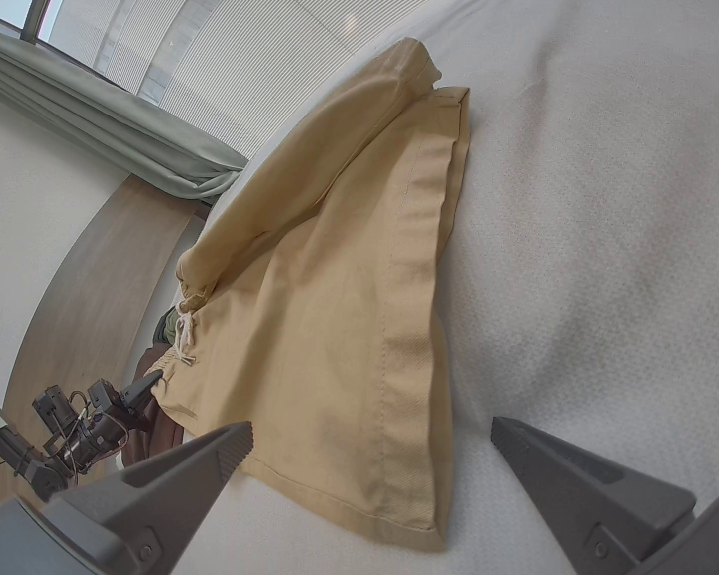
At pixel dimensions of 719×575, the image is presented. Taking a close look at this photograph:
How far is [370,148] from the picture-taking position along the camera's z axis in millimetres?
156

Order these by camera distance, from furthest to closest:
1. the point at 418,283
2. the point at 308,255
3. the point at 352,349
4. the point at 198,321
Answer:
the point at 198,321 → the point at 308,255 → the point at 352,349 → the point at 418,283

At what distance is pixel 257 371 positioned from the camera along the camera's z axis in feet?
0.561

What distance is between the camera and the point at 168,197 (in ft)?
3.493

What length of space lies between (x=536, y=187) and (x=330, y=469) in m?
0.150

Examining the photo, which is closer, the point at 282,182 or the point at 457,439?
the point at 457,439

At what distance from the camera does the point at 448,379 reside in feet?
0.275

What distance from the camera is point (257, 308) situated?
188 mm

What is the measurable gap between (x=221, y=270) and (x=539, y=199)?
323mm

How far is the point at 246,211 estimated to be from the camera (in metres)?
0.212

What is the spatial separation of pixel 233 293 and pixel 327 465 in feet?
0.726

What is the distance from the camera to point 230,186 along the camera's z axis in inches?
43.90

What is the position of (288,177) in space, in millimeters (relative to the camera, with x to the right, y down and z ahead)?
(-55, -83, 186)

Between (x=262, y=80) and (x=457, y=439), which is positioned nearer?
(x=457, y=439)

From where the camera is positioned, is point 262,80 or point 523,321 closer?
point 523,321

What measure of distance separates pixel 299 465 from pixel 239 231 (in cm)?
20.8

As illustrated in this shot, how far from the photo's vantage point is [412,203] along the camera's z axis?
0.375 feet

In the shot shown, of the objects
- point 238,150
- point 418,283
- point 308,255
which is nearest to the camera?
point 418,283

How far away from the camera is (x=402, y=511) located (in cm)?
7.0

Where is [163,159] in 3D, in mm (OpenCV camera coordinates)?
(-899, -586, 939)

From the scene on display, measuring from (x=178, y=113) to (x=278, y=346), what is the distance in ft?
4.765

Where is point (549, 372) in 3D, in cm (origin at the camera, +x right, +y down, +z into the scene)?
(5.6, 2.5, 6.2)
